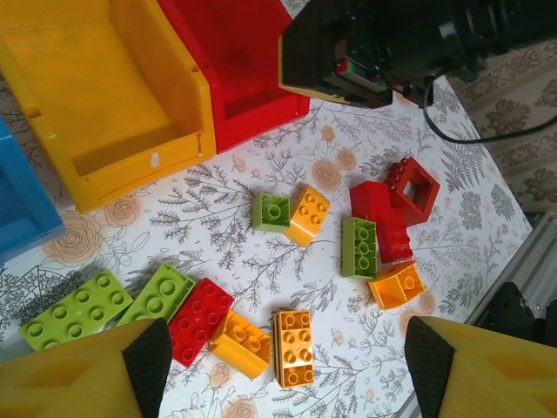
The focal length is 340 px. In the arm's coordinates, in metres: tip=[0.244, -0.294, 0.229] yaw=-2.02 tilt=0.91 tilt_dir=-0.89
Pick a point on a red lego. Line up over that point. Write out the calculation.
Red lego: pixel (200, 315)
Spot straight below the gripper: (161, 332)
Gap right in the picture ≈ 0.025 m
Gap up in the picture ≈ 0.012 m
Picture right, in the arm's axes = (cos(yaw), sin(yaw)) = (cos(-2.02), sin(-2.02)) = (-0.434, -0.901)
Picture up, in the arm's axes = (-sin(yaw), cos(yaw)) = (0.901, -0.434)
Move = gap right × picture right + gap up × picture up = 0.025 × (-0.434, -0.901) + 0.012 × (0.901, -0.434) = (0.000, -0.028) m
New position = tip + move = (0.244, -0.294) + (0.000, -0.028) = (0.244, -0.322) m
Distance to move = √(0.000² + (-0.028)²) = 0.028 m
Lined up before the move (within 0.02 m)? 0.028 ≥ 0.02, so no
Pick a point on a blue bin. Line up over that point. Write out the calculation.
Blue bin: pixel (30, 219)
Spot straight below the gripper: (161, 332)
Gap right in the picture ≈ -0.093 m
Gap up in the picture ≈ 0.065 m
Picture right, in the arm's axes = (cos(yaw), sin(yaw)) = (cos(-2.02), sin(-2.02)) = (-0.434, -0.901)
Picture up, in the arm's axes = (-sin(yaw), cos(yaw)) = (0.901, -0.434)
Move = gap right × picture right + gap up × picture up = -0.093 × (-0.434, -0.901) + 0.065 × (0.901, -0.434) = (0.099, 0.056) m
New position = tip + move = (0.244, -0.294) + (0.099, 0.056) = (0.343, -0.238) m
Distance to move = √(0.099² + 0.056²) = 0.114 m
Lined up before the move (within 0.02 m)? 0.114 ≥ 0.02, so no
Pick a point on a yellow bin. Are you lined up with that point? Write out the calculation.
Yellow bin: pixel (110, 91)
Spot straight below the gripper: (161, 332)
Gap right in the picture ≈ -0.066 m
Gap up in the picture ≈ 0.204 m
Picture right, in the arm's axes = (cos(yaw), sin(yaw)) = (cos(-2.02), sin(-2.02)) = (-0.434, -0.901)
Picture up, in the arm's axes = (-sin(yaw), cos(yaw)) = (0.901, -0.434)
Move = gap right × picture right + gap up × picture up = -0.066 × (-0.434, -0.901) + 0.204 × (0.901, -0.434) = (0.212, -0.029) m
New position = tip + move = (0.244, -0.294) + (0.212, -0.029) = (0.456, -0.323) m
Distance to move = √(0.212² + (-0.029)²) = 0.214 m
Lined up (within 0.02 m)? 0.214 ≥ 0.02, so no
